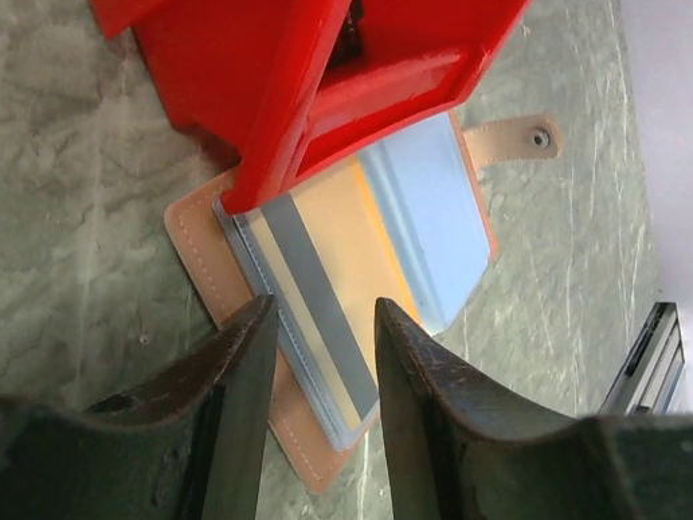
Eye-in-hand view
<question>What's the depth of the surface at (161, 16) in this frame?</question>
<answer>~0.120 m.</answer>
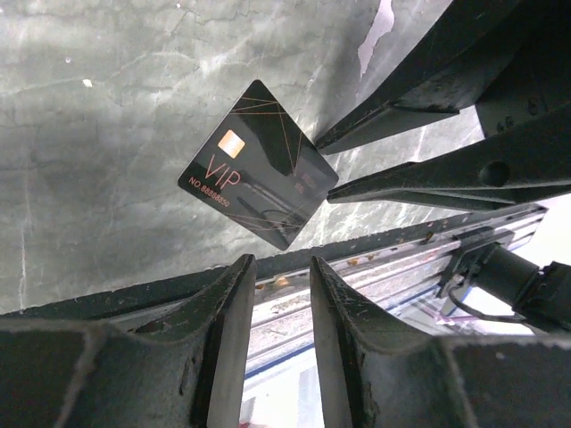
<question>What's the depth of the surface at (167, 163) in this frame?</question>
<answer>~0.133 m.</answer>
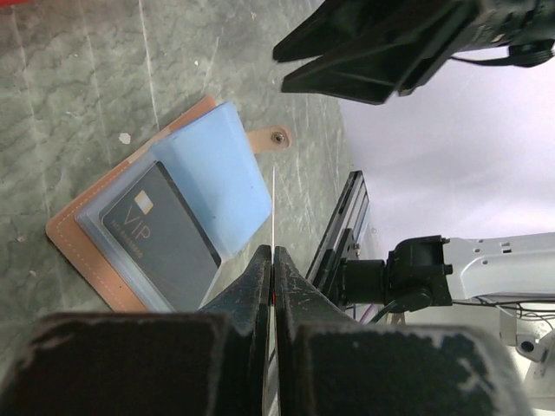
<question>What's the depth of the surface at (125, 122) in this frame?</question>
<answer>~0.191 m.</answer>
